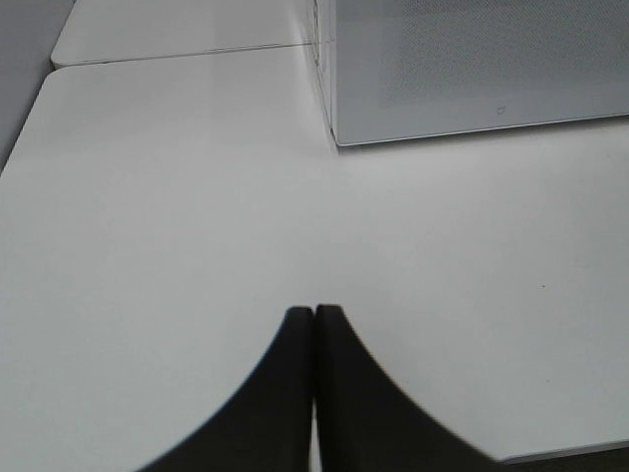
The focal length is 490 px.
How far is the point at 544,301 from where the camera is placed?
0.415 metres

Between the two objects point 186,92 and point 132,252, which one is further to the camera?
point 186,92

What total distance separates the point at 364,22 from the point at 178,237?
26.0 centimetres

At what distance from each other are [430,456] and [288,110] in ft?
1.856

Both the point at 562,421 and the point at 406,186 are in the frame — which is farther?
the point at 406,186

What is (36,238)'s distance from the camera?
480 millimetres

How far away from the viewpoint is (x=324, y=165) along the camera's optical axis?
53.1cm

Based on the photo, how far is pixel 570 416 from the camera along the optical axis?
1.170 feet

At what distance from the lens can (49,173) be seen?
21.19 inches

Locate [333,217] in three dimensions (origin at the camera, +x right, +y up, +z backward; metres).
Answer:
(0.019, 0.018, -0.483)

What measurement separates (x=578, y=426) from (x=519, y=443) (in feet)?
0.149

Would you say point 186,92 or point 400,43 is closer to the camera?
point 400,43

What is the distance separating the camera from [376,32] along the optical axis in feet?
1.391

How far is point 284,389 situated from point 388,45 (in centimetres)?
41.2

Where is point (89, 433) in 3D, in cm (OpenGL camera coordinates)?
(-16.1, -14.1, -36.1)

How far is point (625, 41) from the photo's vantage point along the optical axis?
46.8 cm

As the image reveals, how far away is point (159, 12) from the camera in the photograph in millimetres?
766

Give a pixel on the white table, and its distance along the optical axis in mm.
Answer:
(146, 195), 511 mm
